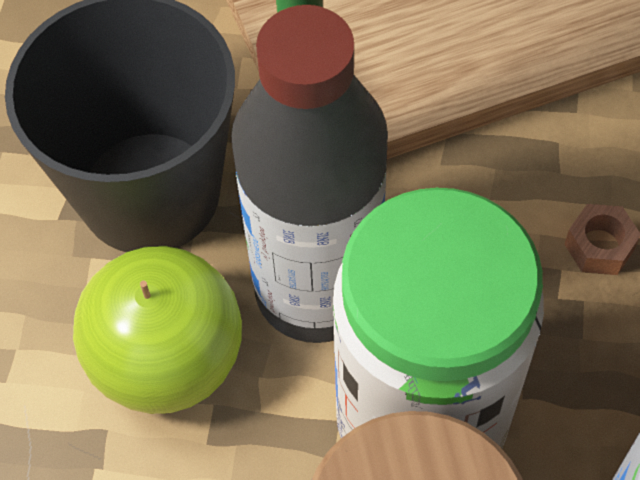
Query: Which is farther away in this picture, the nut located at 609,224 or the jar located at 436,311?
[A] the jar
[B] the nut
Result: B
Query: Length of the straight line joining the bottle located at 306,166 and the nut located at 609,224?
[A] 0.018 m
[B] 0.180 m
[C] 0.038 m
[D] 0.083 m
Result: B
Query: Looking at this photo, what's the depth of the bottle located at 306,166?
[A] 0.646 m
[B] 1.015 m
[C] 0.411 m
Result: C
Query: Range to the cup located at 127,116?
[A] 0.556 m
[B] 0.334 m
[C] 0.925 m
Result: A
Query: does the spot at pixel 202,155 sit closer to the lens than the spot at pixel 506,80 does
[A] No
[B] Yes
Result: B
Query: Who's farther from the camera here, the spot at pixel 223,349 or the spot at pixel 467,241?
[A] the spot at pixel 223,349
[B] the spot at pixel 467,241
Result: A
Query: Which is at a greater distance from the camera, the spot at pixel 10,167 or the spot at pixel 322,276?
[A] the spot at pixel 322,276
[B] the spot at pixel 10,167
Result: B
